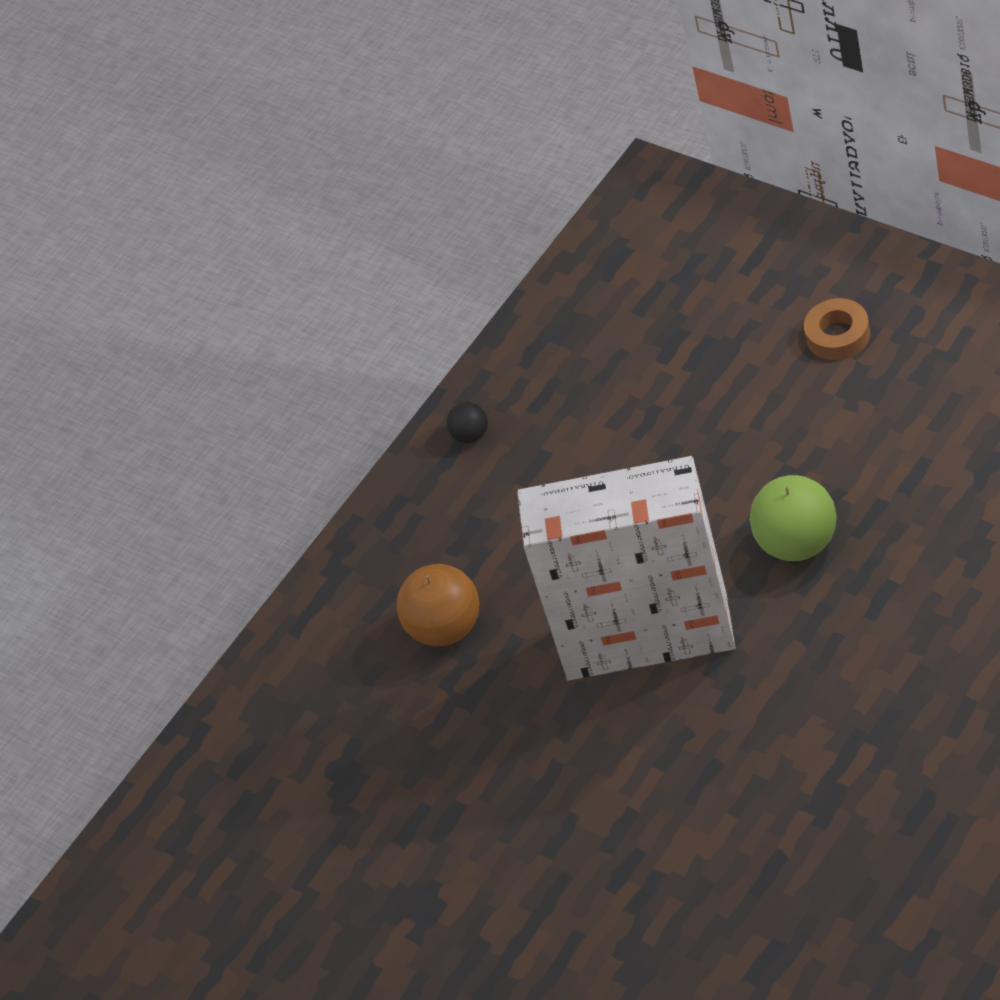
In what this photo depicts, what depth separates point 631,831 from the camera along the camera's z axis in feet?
8.789

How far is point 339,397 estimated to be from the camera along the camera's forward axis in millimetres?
3971

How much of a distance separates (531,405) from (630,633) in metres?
0.342

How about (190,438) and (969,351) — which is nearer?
(969,351)

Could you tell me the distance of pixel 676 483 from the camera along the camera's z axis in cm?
264.0

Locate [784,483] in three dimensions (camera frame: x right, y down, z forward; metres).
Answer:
(0.256, -0.015, 2.788)

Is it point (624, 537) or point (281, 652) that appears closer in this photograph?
point (624, 537)

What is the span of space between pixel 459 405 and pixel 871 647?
483 millimetres

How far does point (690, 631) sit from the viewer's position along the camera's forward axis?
274.7cm

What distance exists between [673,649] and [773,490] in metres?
0.170

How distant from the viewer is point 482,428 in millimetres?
2963

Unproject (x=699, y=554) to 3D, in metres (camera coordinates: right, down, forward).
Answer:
(0.172, 0.047, 2.661)

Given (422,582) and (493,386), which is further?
(493,386)

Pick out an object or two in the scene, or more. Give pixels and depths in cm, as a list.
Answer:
- box [626, 568]: 266.8 cm

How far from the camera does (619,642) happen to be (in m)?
2.751

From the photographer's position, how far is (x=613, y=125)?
13.686 ft

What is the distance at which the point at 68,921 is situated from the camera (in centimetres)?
274.0

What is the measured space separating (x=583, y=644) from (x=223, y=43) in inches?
75.35
